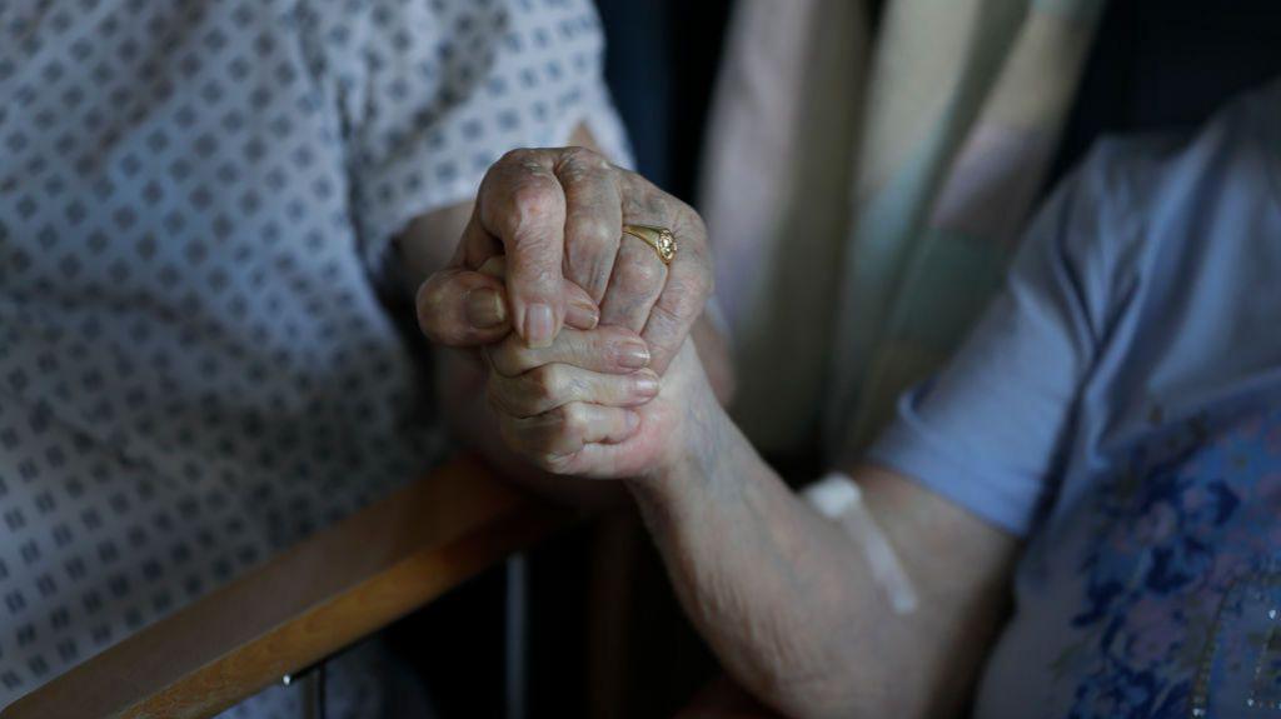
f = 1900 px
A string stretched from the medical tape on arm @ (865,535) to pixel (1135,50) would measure 11.9in.
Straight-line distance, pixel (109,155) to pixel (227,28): 3.0in.
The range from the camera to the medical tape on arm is 30.1in.
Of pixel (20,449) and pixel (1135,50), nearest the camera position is pixel (20,449).
